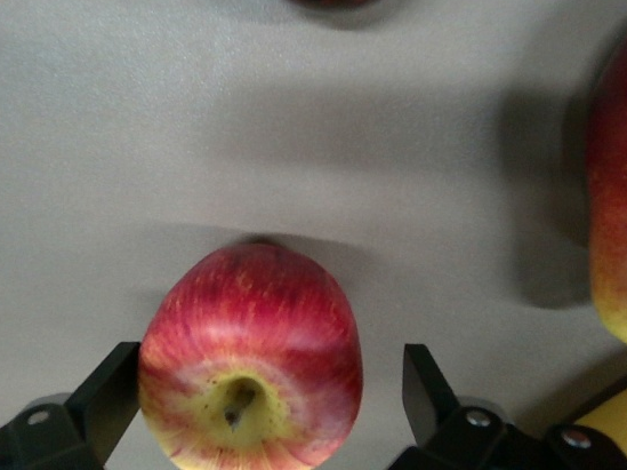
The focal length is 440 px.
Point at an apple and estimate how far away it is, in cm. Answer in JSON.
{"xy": [249, 372], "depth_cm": 12.2}
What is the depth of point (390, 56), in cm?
16.2
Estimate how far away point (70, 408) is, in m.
0.113
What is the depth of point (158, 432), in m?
0.128
